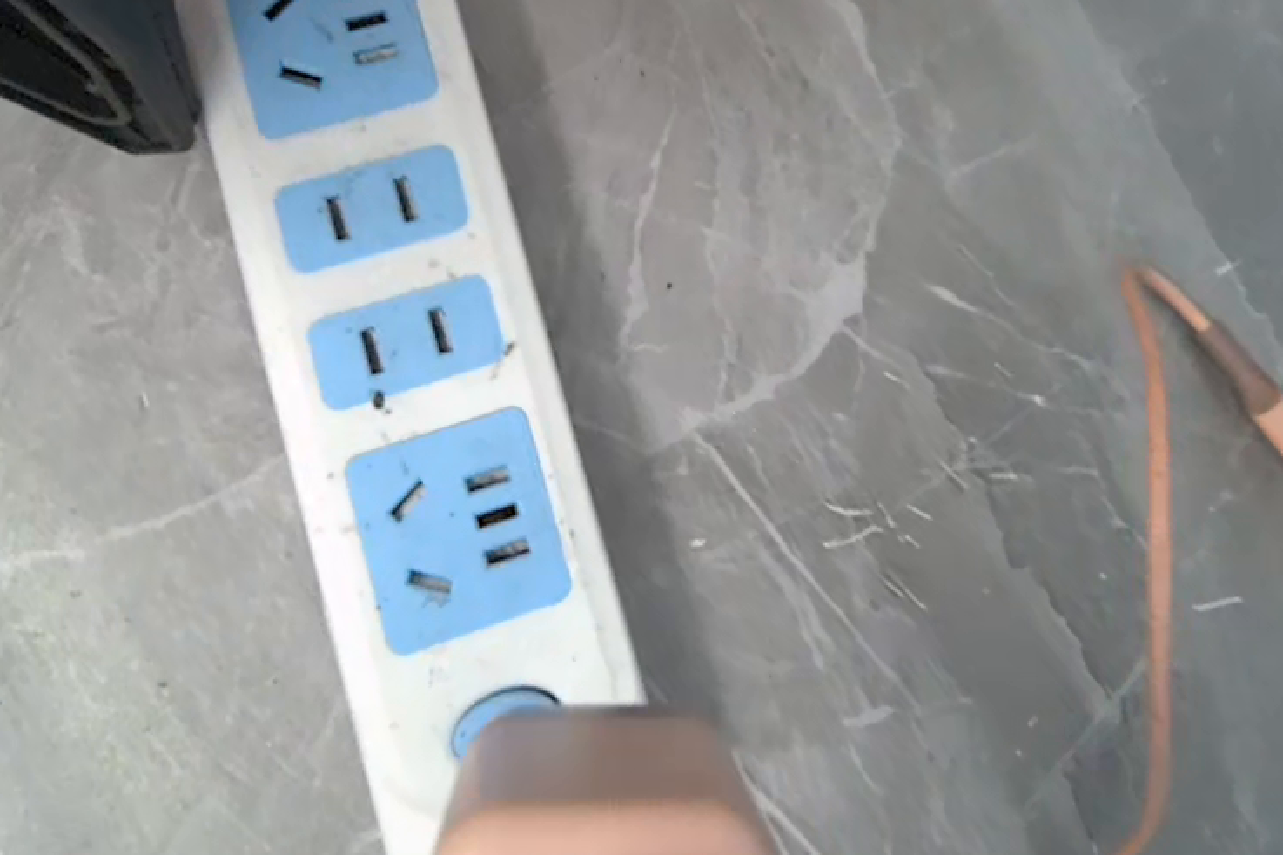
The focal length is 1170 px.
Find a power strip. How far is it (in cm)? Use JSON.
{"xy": [362, 181], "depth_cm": 21.8}
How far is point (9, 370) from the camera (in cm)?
23.2
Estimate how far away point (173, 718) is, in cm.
22.7
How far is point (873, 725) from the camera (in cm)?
24.6
